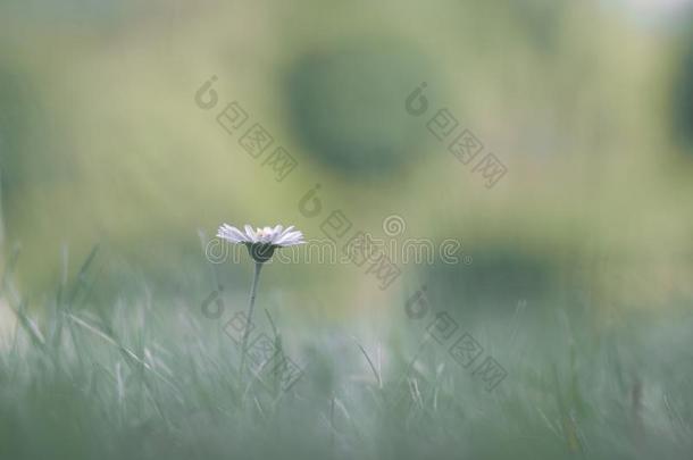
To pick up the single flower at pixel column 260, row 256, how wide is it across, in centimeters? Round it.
Around 2 centimeters, I'd say.
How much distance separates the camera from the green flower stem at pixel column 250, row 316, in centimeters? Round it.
Maybe 30 centimeters.
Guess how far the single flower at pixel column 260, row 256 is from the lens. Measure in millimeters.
Looks like 324 millimeters.
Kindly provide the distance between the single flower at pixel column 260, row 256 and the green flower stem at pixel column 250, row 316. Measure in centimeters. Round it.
I'd say 3 centimeters.
